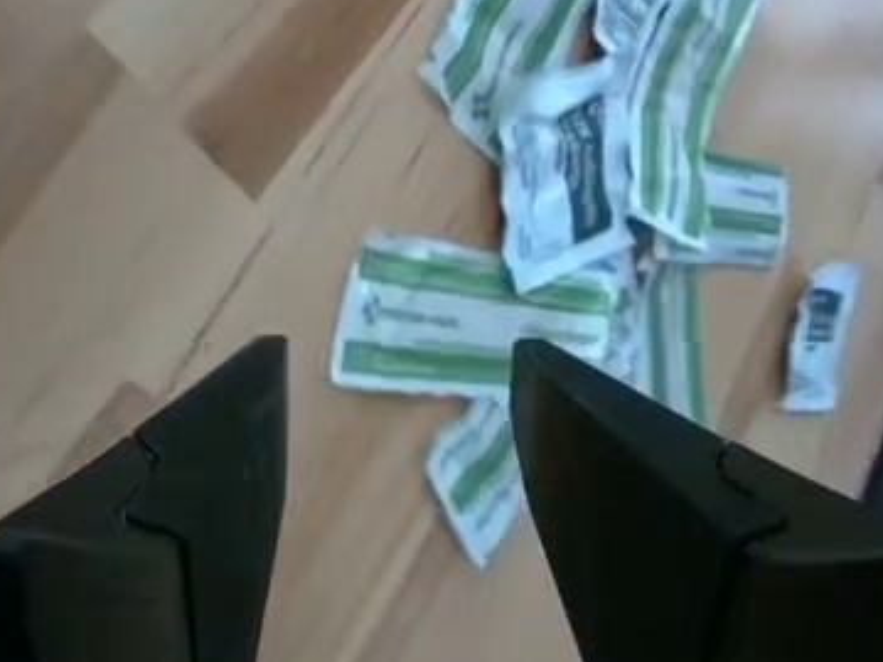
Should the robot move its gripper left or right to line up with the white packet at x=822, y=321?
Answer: Right
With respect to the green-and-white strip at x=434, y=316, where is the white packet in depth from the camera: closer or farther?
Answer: Farther
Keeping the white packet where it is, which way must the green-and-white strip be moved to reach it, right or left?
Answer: Right
